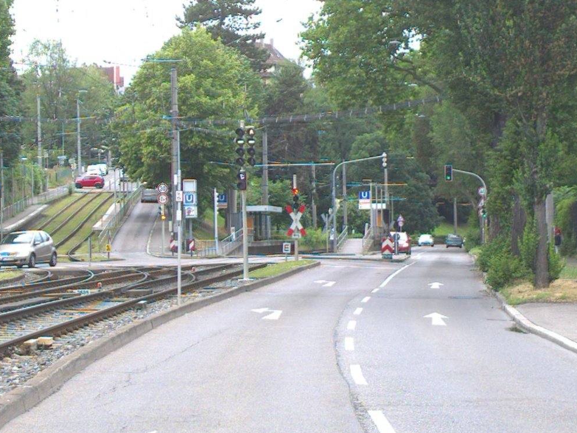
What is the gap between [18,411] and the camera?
15502 millimetres

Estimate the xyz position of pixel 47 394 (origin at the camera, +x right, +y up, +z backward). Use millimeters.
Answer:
(-2110, -1544, -17421)

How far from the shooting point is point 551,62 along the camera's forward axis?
42259 mm

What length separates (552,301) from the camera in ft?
135

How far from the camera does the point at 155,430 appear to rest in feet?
49.5

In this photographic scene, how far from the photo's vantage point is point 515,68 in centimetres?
4312

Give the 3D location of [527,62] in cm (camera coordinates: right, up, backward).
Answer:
(513, 329, -4331)

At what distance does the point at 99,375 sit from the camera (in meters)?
20.6

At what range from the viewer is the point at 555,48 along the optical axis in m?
42.1

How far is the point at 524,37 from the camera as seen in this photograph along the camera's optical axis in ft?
138

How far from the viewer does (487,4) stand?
43627 millimetres

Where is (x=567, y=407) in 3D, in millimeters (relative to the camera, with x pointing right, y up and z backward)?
(2531, -1722, -18238)
